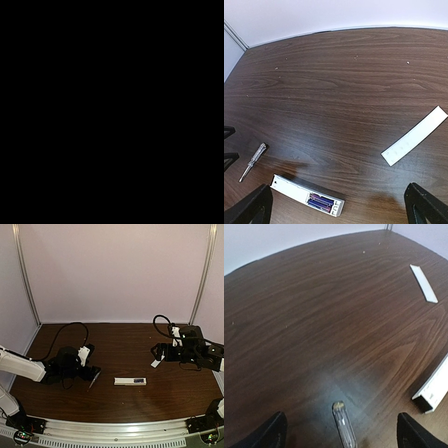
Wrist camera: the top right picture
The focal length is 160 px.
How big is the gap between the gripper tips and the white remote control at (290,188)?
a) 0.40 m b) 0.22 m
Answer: b
